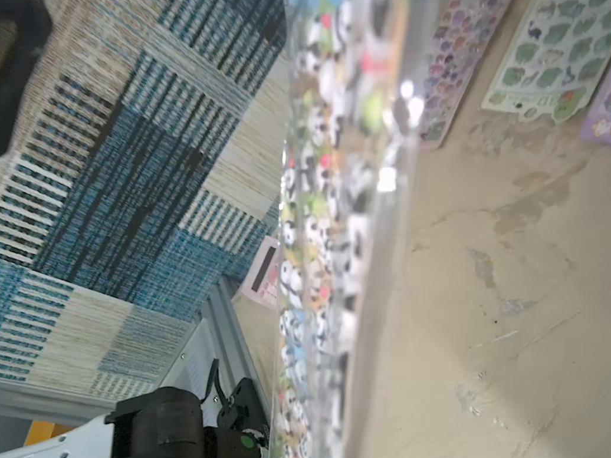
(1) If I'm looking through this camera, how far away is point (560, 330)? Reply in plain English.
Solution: From the viewpoint of this photo, point (560, 330) is 246 mm away.
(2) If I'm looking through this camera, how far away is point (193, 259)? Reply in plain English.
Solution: From the viewpoint of this photo, point (193, 259) is 654 mm away.
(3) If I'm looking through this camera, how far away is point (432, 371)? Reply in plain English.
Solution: From the viewpoint of this photo, point (432, 371) is 305 mm away.
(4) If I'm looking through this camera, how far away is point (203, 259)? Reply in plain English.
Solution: From the viewpoint of this photo, point (203, 259) is 659 mm away.
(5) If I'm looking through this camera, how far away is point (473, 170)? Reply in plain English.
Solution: From the viewpoint of this photo, point (473, 170) is 355 mm away.
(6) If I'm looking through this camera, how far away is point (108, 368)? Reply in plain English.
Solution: From the viewpoint of this photo, point (108, 368) is 675 mm away.
